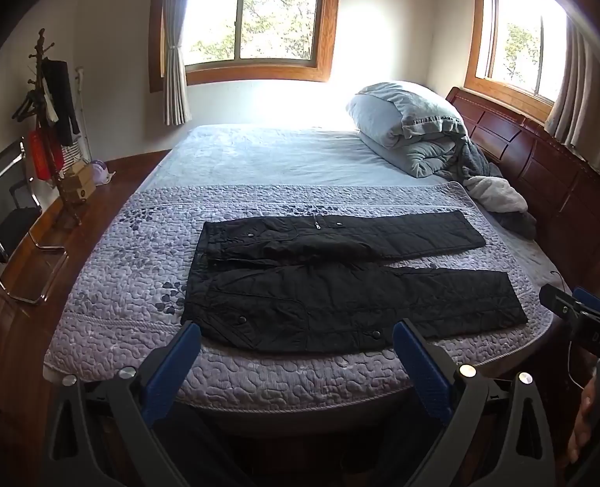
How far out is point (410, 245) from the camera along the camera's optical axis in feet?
2.188

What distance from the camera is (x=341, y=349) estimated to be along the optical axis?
42.6 centimetres

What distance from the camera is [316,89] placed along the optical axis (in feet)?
6.216

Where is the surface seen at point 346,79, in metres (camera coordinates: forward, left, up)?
(1.858, -0.442, 1.562)

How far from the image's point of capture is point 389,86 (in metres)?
1.145

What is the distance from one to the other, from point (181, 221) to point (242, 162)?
0.527 m

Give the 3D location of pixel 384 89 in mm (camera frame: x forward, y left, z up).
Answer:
(1187, -524, 952)

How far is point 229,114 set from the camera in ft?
6.364

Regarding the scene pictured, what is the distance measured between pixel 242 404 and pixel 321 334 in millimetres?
204

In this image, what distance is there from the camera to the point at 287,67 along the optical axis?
1728 mm

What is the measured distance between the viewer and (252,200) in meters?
0.828

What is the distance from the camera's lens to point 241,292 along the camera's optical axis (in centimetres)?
48.5

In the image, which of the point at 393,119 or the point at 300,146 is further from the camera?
the point at 300,146

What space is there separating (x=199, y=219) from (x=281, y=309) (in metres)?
0.429

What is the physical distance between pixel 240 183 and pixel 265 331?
0.676 meters

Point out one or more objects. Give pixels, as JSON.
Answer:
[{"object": "dark red wooden headboard", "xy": [539, 166]}]

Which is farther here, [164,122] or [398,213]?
[164,122]

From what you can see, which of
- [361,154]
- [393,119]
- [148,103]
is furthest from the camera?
[148,103]
